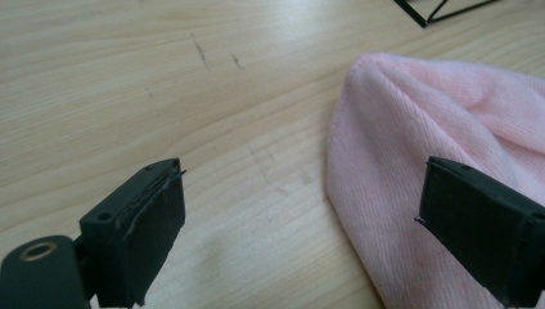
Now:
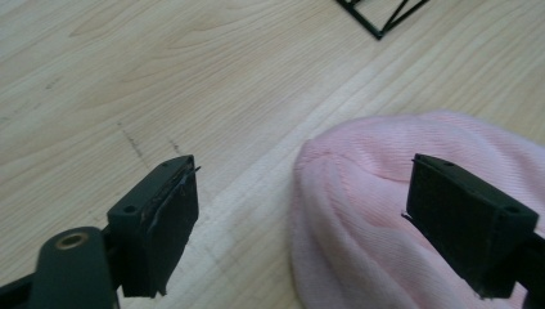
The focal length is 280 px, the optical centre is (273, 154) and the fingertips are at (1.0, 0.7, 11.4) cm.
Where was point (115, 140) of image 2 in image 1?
[184, 45]
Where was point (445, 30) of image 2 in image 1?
[483, 33]
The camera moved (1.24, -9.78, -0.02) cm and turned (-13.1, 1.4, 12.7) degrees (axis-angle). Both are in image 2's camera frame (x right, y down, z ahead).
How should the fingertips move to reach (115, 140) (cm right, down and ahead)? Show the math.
In image 1: (184, 45)
Lens distortion: small
With the camera's turn undone = (184, 45) rotated by (13.1, -1.4, -12.7) degrees = (133, -11)
Shift in y = -11 - 140 = -151 px
Pixels from centre = -11 - 154 = -165 px
Depth = (focal length × move down - pixels from centre × move ahead) / shift = (280 × (-9.78) - (-165) × (-0.02)) / (-151) = (-2738.4 - 3.3) / (-151) = -2741.7 / (-151) = 18.2 cm
Right of the camera = (x - centre x) × depth / focal length = (115 - 273) × 18.2 / 280 = -10.3 cm
Down from the camera = (y - centre y) × depth / focal length = (140 - 154) × 18.2 / 280 = -0.9 cm
From the fingertips = (right, down, depth) - fingertips = (-10.3, -0.9, 18.2) - (1.0, 0.7, 11.4) = (-11.3, -1.6, 6.8) cm
Would the fingertips close on that exact spot? no
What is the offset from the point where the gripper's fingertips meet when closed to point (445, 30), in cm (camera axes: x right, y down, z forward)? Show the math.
In image 1: (483, 33)
Lens distortion: small
With the camera's turn undone = (483, 33) rotated by (13.1, -1.4, -12.7) degrees = (462, -101)
Shift in y = -101 - 30 = -131 px
Pixels from centre = -101 - 154 = -255 px
Depth = (focal length × move down - pixels from centre × move ahead) / shift = (280 × (-9.78) - (-255) × (-0.02)) / (-131) = (-2738.4 - 5.1) / (-131) = -2743.5 / (-131) = 20.9 cm
Right of the camera ≈ 13.0 cm
Down from the camera ≈ -9.4 cm
From the fingertips = (right, down, depth) - fingertips = (13.0, -9.4, 20.9) - (1.0, 0.7, 11.4) = (12.0, -10.1, 9.5) cm
Would the fingertips close on that exact spot? no
